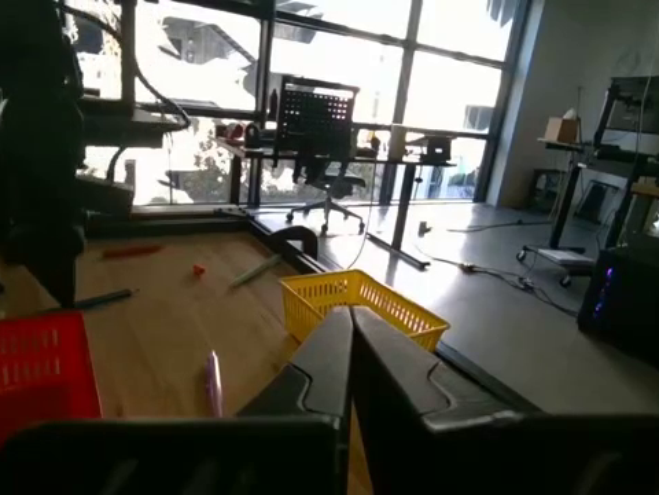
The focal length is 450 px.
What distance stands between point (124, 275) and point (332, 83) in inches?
87.28

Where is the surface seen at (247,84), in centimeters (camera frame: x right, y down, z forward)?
(-64.4, -127.5, 345.8)

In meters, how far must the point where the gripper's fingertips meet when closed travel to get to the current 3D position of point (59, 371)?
0.339

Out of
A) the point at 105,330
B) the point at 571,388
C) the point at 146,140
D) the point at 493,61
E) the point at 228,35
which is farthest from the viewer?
the point at 493,61

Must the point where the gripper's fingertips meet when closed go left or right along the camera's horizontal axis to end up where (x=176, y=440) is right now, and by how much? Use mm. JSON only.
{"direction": "left", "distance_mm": 18}

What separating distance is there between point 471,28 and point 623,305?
3.159 meters

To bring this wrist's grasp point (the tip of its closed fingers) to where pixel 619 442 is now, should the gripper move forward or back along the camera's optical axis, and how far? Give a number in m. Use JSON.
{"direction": "back", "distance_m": 0.073}

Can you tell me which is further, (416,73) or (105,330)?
(416,73)

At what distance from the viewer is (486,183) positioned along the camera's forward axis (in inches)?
206.98

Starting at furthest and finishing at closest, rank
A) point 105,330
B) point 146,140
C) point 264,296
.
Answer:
point 146,140 → point 264,296 → point 105,330

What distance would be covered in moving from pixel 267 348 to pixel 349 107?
2.368 m

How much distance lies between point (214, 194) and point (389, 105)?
1832 millimetres

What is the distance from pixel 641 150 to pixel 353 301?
340.7 centimetres

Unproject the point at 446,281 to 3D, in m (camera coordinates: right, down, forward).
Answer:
(0.806, 0.232, 3.110)

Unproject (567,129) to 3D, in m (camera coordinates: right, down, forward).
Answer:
(1.725, -0.853, 3.287)

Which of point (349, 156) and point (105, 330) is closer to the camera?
point (105, 330)

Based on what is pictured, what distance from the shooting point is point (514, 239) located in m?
4.325

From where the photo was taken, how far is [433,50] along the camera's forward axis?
14.058 feet

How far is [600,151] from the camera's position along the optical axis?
3.029 meters

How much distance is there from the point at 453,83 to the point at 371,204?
1598 millimetres

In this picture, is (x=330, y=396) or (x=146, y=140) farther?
(x=146, y=140)

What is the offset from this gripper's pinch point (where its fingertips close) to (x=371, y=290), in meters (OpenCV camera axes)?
(0.041, 0.031, 0.403)

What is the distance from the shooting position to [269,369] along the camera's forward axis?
41.9cm

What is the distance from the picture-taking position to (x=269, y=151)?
2.537 metres

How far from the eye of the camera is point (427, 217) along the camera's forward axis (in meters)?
4.589

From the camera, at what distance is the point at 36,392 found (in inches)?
13.28

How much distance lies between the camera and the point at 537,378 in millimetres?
2077
